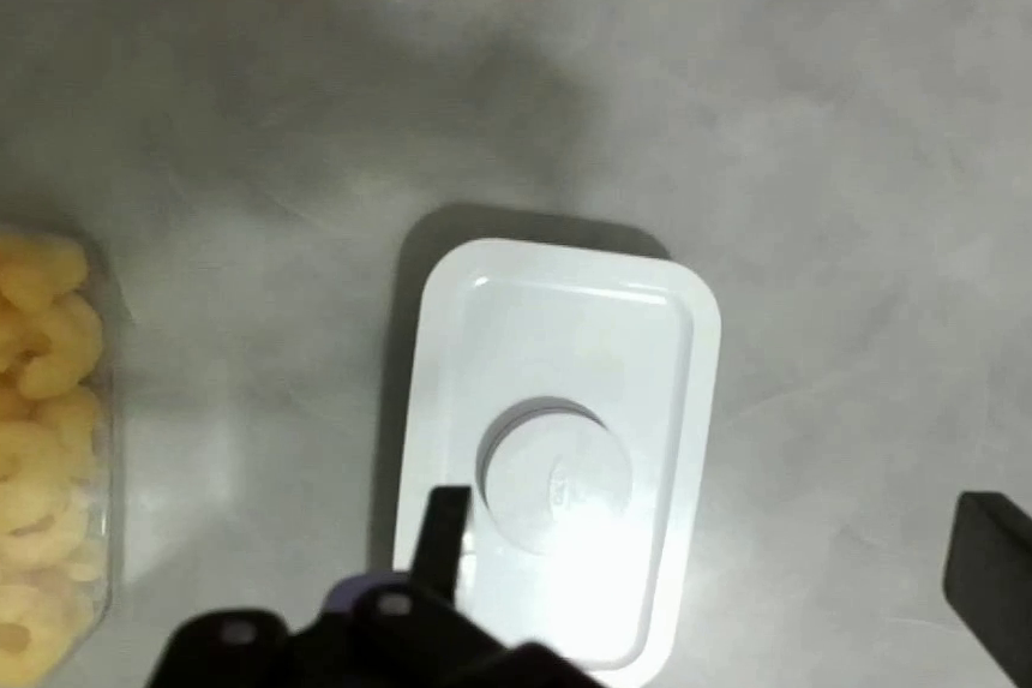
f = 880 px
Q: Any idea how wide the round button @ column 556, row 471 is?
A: approx. 58 millimetres
